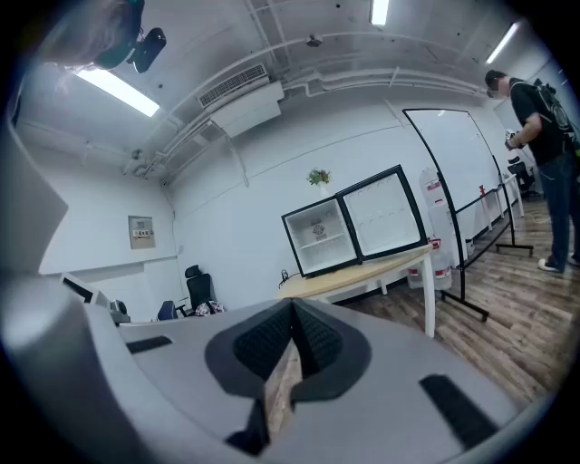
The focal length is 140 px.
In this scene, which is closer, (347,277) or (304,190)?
(347,277)

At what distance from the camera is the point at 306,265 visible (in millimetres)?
1001

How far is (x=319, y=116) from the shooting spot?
1.764m

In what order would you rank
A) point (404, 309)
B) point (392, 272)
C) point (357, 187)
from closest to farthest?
1. point (392, 272)
2. point (357, 187)
3. point (404, 309)

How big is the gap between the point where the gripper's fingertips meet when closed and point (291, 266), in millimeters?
1733

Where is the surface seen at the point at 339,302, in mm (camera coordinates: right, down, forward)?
(613, 929, 1646)

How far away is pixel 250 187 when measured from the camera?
1961 mm

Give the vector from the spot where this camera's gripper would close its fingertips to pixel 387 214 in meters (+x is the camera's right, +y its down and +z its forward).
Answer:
(0.531, -0.153, 0.563)

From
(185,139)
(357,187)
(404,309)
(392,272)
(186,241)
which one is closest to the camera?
(392,272)

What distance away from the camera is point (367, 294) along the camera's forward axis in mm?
1584

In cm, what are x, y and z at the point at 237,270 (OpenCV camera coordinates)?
(-84.6, 58.6, 196.5)

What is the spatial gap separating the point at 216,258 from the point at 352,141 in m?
2.763

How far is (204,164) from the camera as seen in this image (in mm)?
2184

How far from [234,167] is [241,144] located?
1.434 feet

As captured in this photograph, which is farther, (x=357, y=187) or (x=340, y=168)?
(x=340, y=168)

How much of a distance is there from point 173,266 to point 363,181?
122.07 inches

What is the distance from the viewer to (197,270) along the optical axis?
2028mm

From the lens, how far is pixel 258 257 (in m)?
1.894

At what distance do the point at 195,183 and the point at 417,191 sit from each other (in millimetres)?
3678

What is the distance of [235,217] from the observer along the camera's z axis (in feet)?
6.557

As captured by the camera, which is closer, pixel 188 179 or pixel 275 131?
pixel 275 131

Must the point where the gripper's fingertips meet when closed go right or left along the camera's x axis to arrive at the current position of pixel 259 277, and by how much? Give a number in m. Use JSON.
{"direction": "left", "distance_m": 0.476}

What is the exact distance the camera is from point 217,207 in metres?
2.079

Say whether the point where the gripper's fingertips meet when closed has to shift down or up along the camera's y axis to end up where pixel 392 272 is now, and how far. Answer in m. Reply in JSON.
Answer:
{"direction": "down", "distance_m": 0.167}

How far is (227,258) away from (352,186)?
2.005m

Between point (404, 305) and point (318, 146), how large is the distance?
7.445 ft

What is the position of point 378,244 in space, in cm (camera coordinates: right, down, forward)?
(49.8, 7.0, 72.2)
